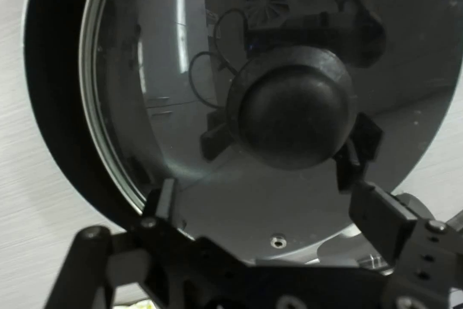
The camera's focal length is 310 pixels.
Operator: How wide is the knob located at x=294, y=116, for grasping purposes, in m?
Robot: I'd estimate 0.054 meters.
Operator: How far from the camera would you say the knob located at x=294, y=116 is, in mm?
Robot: Around 127 millimeters.
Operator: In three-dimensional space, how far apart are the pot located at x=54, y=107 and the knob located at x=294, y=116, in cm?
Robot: 13.8 centimeters or so.
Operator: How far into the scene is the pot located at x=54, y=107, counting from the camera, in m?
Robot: Approximately 0.185 meters.
